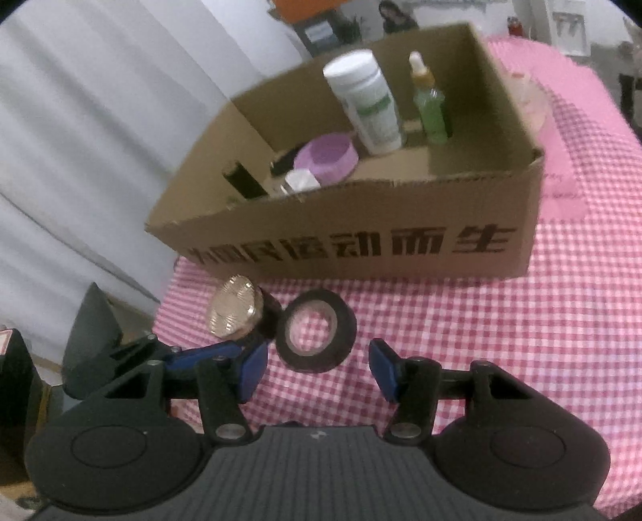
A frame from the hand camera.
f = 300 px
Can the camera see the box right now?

Yes.

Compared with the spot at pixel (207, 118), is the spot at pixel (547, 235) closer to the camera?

Yes.

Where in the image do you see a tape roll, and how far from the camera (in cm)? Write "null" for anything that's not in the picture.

(317, 331), 23.5cm

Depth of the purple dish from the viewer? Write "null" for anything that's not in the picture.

32.8cm.

